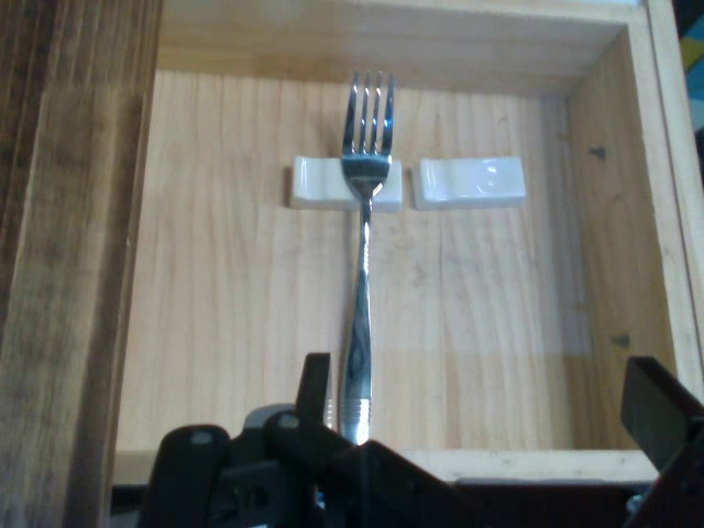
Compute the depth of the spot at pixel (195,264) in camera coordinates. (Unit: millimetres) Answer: Approx. 429 mm
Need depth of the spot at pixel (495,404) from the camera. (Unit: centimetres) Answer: Approx. 42.6 cm
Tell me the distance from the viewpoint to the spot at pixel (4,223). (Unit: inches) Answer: Approx. 12.1 in
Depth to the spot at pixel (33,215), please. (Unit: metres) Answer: Approx. 0.311 m
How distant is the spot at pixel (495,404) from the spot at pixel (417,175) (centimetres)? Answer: Approx. 16.1 cm
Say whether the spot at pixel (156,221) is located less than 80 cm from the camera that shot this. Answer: Yep
